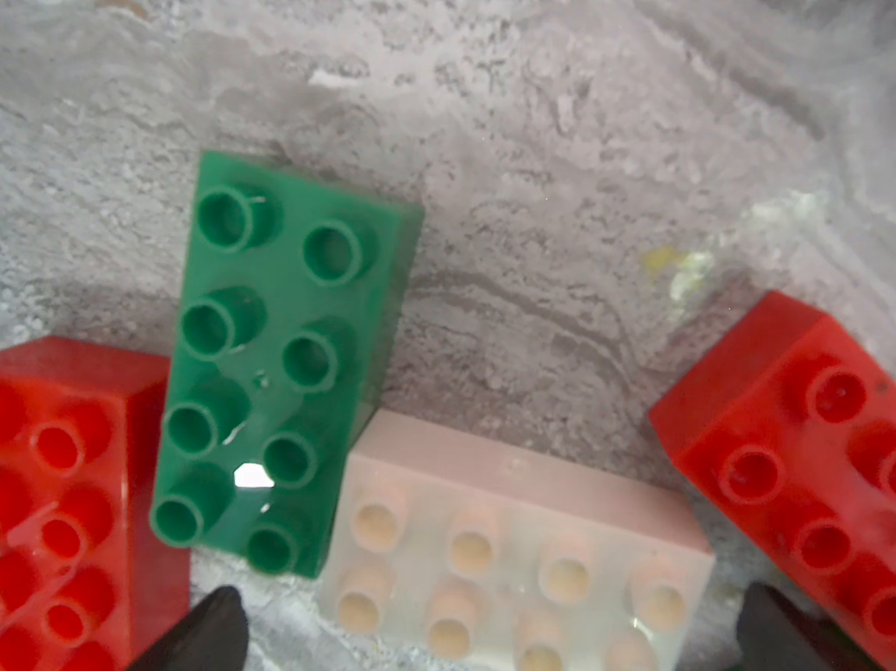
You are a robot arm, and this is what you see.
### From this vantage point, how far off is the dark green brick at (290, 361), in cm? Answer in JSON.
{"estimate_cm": 8.1}

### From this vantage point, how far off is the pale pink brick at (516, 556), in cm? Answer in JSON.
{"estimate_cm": 8.9}

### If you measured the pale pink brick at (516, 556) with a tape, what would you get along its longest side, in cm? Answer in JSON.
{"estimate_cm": 6.2}

